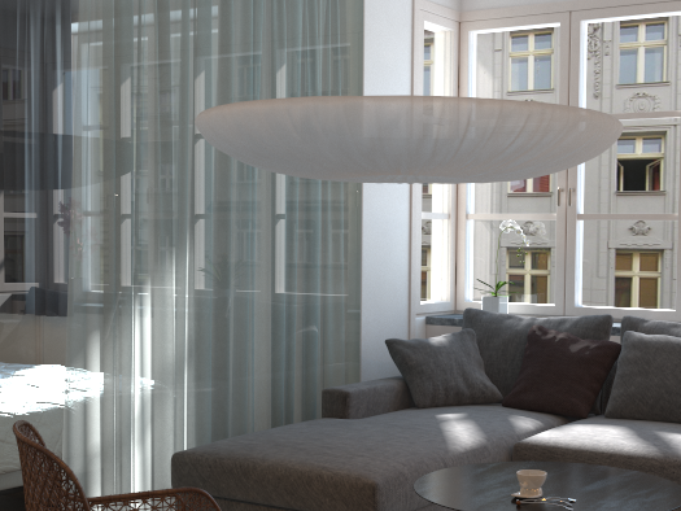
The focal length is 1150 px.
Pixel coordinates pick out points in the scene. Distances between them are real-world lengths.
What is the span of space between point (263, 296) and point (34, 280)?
50.2 inches

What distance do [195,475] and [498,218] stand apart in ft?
8.96

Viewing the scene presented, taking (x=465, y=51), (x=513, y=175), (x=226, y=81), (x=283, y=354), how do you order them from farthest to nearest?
(x=465, y=51) > (x=283, y=354) > (x=226, y=81) > (x=513, y=175)

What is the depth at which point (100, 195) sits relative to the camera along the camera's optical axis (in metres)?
4.43

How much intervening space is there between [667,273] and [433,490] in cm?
6122

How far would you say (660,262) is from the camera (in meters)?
62.3

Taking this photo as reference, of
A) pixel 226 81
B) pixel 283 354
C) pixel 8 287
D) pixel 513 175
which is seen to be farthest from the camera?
pixel 283 354

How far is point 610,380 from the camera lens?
544cm

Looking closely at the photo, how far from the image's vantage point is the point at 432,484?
3.55m

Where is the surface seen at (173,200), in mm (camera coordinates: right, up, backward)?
(-674, 221, -4740)

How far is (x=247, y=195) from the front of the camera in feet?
16.8

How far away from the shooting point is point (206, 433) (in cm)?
492

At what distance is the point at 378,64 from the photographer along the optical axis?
592 centimetres

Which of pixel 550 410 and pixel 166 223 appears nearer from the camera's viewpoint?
pixel 166 223

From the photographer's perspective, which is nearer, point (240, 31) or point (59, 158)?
point (59, 158)

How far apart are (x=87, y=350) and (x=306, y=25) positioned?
6.39 feet

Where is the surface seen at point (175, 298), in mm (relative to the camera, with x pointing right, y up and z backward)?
(-670, -180, -4759)

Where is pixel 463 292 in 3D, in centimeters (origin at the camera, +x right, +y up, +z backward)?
(71, -21, -656)

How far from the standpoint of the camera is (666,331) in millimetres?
5250

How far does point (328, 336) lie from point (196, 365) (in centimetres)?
93

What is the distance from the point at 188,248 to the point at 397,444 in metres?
1.20

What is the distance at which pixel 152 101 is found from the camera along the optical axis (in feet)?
15.2

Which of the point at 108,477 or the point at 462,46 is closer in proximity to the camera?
the point at 108,477
